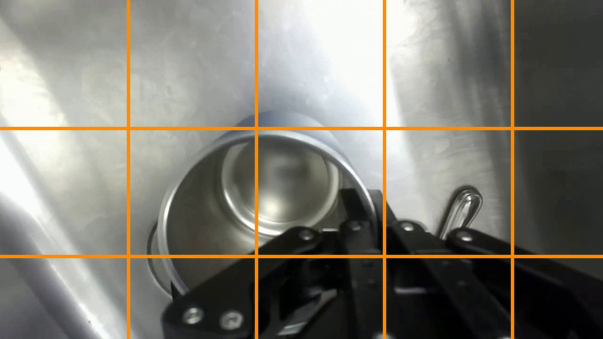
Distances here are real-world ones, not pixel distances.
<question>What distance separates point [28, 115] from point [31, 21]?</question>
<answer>6.8 cm</answer>
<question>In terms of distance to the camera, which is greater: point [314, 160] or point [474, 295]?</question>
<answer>Point [314, 160]</answer>
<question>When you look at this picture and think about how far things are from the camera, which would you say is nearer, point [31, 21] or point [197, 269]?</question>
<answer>Point [197, 269]</answer>
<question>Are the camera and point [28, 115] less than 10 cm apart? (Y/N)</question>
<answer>N</answer>
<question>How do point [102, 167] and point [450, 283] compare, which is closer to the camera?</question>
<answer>Point [450, 283]</answer>
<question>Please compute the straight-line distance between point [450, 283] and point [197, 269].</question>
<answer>11.9 cm</answer>
